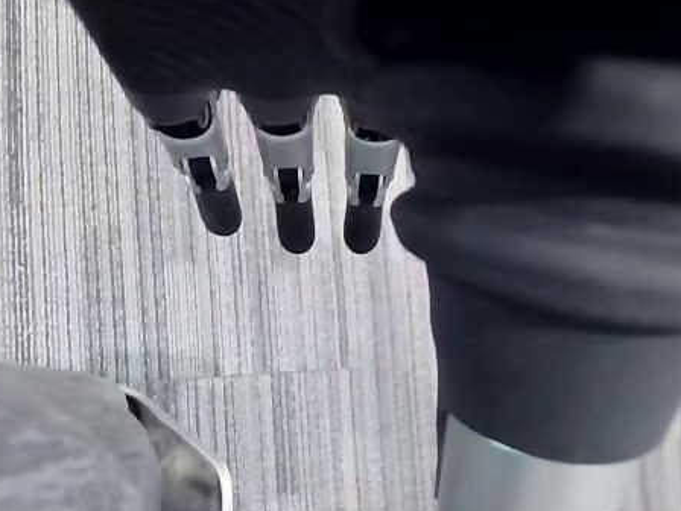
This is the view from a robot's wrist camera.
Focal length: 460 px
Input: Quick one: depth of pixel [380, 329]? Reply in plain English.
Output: Pixel [380, 329] sits about 557 mm away.
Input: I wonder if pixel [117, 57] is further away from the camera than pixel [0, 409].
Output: No
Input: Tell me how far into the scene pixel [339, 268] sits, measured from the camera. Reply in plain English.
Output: The depth is 548 mm.
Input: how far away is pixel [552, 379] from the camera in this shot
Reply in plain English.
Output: Pixel [552, 379] sits about 58 mm away.
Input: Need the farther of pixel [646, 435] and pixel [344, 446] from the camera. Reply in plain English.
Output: Pixel [344, 446] sits farther back.
